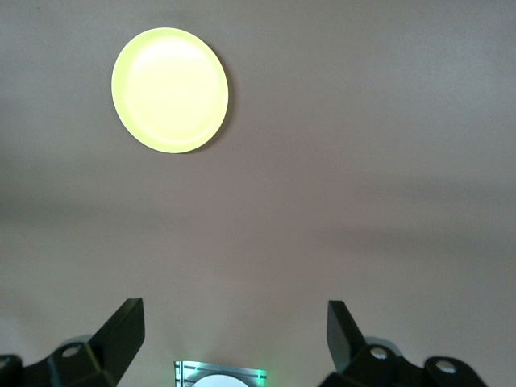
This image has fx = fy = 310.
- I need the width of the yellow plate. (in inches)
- around 7.3 in
